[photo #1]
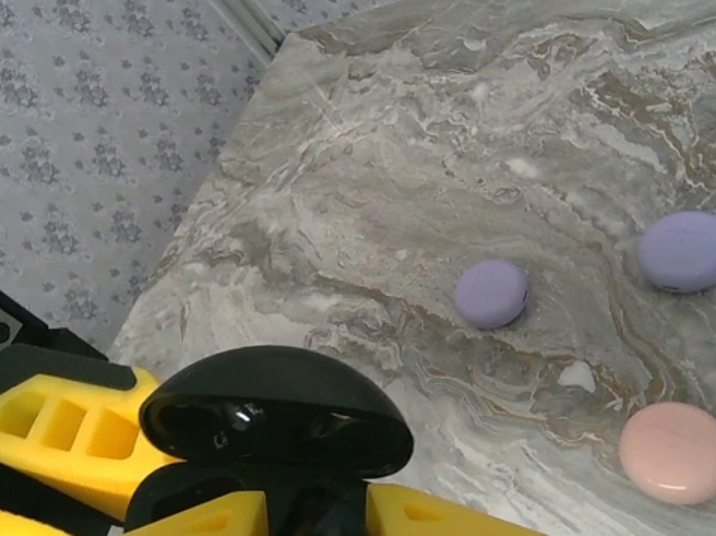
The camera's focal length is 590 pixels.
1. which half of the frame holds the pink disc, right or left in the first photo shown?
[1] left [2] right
2
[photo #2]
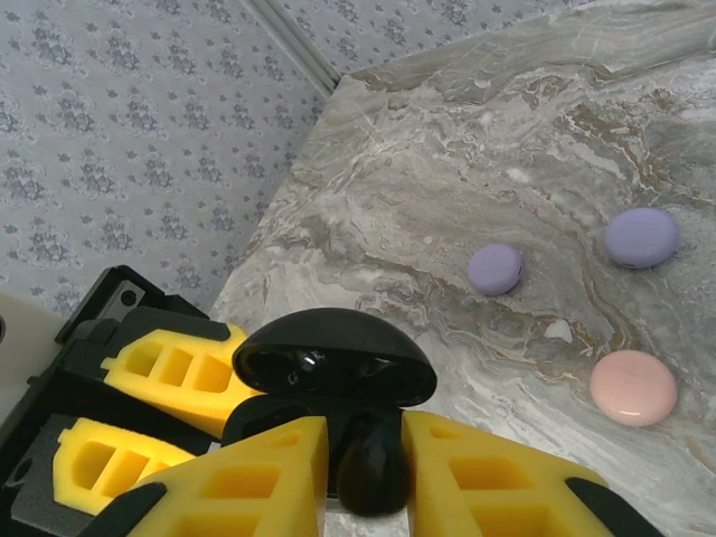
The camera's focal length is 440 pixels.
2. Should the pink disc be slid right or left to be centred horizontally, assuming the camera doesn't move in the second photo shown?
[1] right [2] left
2
